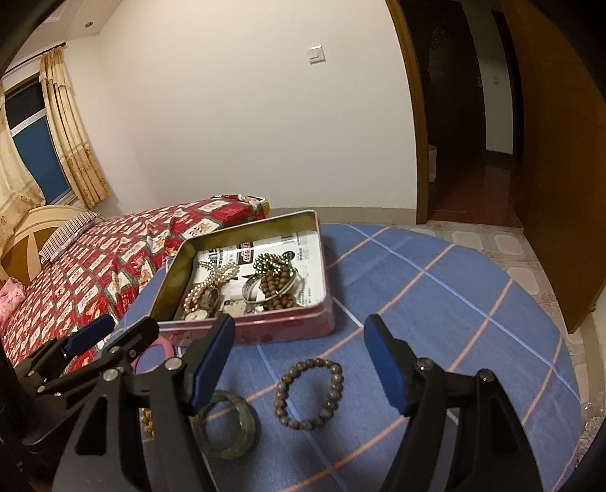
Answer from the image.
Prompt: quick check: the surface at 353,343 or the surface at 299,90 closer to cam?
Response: Going with the surface at 353,343.

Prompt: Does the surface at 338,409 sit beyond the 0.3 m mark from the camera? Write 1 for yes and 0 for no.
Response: 0

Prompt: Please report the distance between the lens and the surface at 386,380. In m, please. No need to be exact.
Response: Estimated at 0.08 m.

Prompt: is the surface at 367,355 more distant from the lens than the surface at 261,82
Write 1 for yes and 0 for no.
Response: 0

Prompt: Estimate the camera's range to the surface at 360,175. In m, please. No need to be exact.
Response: Roughly 1.24 m from the viewpoint.

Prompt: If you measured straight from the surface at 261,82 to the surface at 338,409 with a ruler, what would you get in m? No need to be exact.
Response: Around 1.44 m, point to point.

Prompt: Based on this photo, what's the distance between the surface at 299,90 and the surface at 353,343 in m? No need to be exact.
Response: It comes to 1.28 m.

